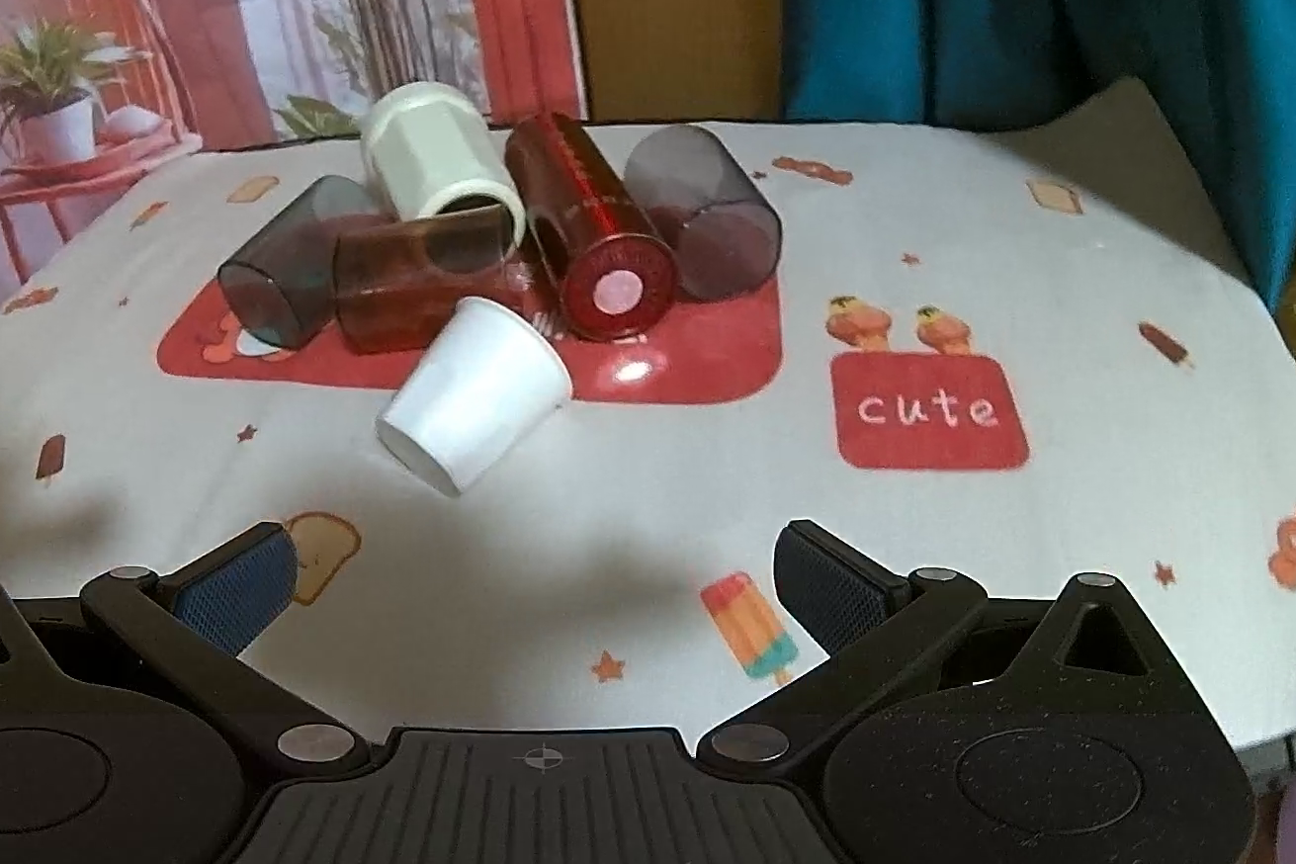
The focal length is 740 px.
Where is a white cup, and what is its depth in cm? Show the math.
Position in the image: (489, 378)
Edge pixels: (425, 353), (515, 443)
Size in the image = √((515 - 425)² + (443 - 353)²) = 127 px
True size ≈ 5.3 cm
Depth = focal length · true size / size in the image = 740 · 5.3 / 127 = 30.9 cm
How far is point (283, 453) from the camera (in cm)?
34.9
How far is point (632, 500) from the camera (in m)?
0.300
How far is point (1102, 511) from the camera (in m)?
0.246
